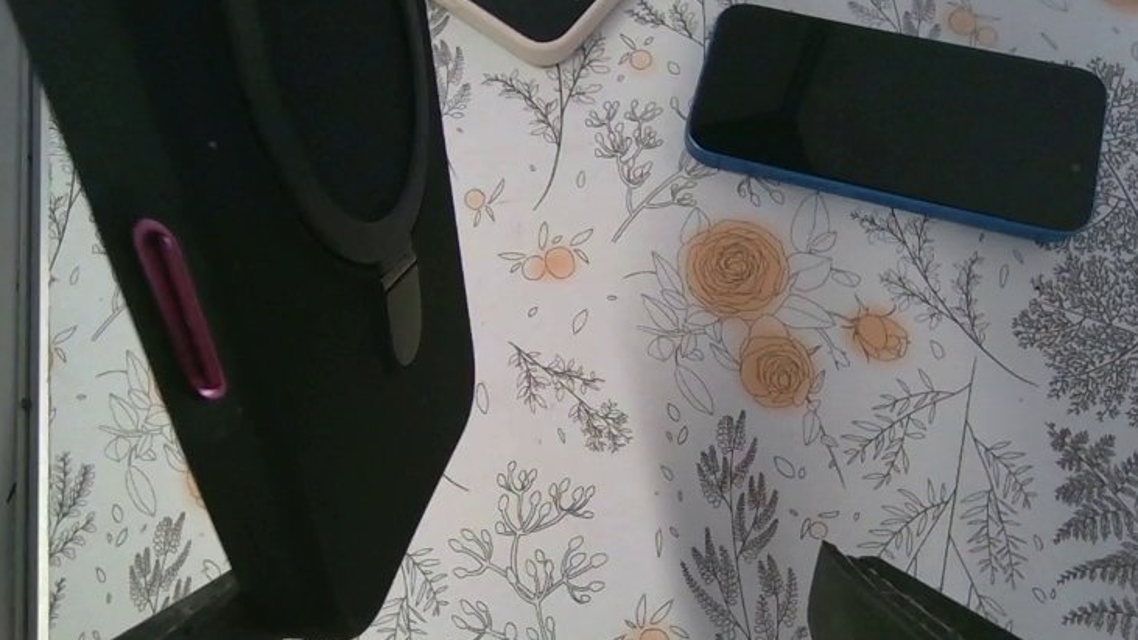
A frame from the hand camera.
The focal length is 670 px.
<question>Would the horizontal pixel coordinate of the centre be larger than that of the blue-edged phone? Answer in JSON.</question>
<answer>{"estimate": "no"}</answer>
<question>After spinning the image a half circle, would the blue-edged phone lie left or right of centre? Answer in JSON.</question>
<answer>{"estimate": "left"}</answer>
